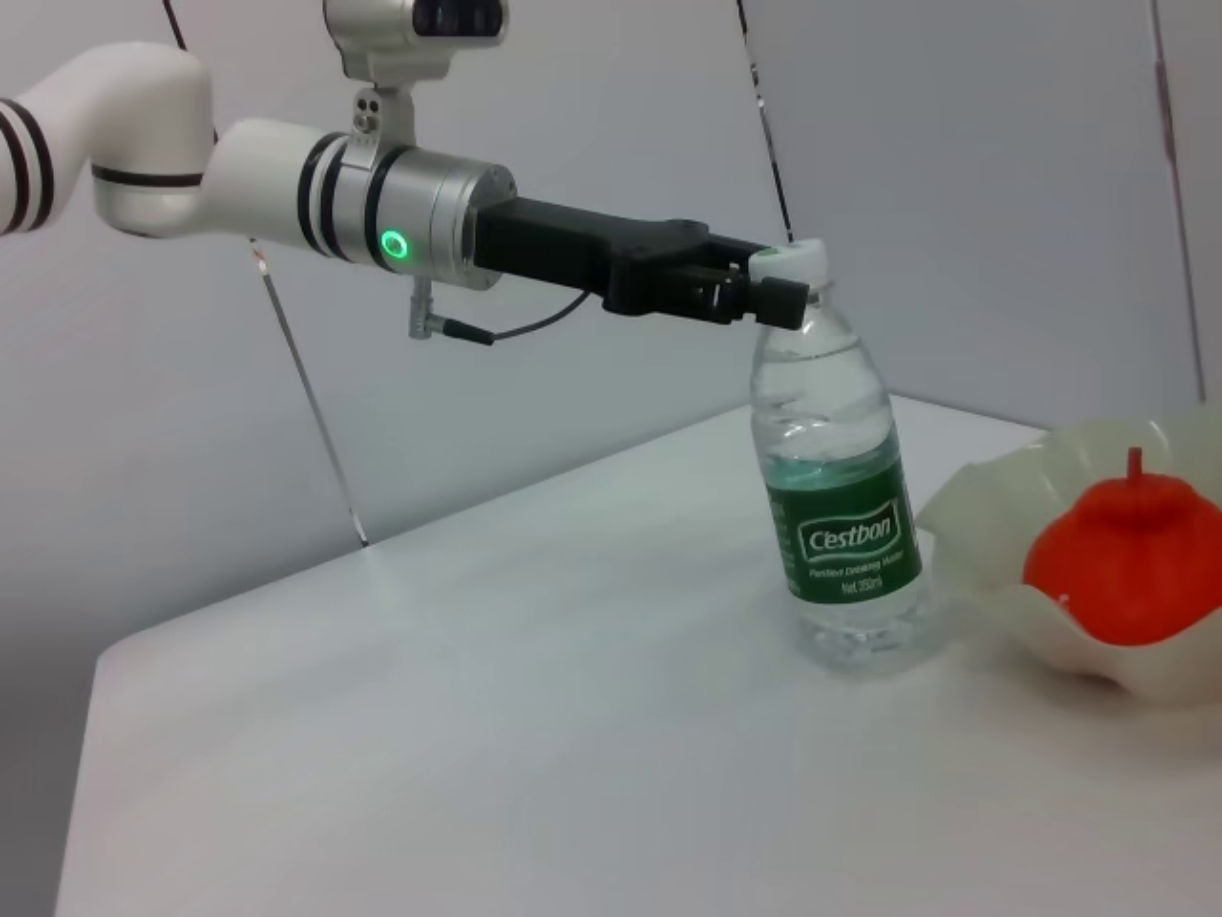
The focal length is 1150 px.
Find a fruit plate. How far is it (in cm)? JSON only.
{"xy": [995, 507], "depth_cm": 54.9}
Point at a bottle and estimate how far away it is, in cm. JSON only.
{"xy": [821, 405], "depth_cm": 47.0}
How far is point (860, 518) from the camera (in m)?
0.481
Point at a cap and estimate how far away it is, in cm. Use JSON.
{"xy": [799, 262], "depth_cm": 46.7}
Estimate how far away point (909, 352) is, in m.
0.865
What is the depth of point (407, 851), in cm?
48.9
